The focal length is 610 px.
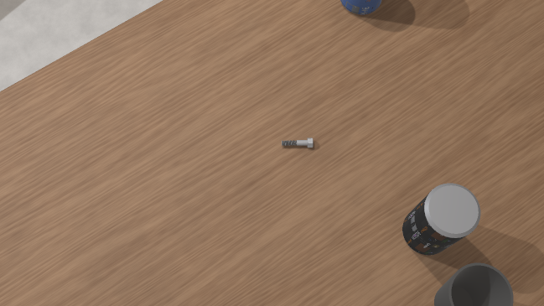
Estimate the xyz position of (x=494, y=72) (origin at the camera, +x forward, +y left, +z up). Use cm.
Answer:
(90.4, -32.8, 11.9)

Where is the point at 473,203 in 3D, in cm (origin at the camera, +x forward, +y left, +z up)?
(70.9, -23.5, -5.9)

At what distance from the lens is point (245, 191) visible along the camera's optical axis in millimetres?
834

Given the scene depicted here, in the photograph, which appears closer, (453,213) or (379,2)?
(453,213)

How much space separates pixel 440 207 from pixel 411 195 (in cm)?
13.1

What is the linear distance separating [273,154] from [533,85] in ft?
1.30

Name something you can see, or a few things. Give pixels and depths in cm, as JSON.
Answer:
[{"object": "bolt", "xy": [299, 142], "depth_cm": 84.9}, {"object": "cup", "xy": [475, 297], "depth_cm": 77.7}, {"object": "can", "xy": [441, 219], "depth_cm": 70.2}]

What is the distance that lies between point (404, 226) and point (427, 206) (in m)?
0.10

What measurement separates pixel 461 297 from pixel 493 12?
1.441ft

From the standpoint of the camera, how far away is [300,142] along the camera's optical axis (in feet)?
2.79

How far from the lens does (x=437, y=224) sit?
0.70 meters

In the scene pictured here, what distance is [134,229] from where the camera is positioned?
0.81 metres

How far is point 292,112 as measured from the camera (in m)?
0.88

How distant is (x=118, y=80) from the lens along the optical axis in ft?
2.91

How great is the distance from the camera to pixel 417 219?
0.74 meters

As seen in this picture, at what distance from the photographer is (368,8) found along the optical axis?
2.990 ft
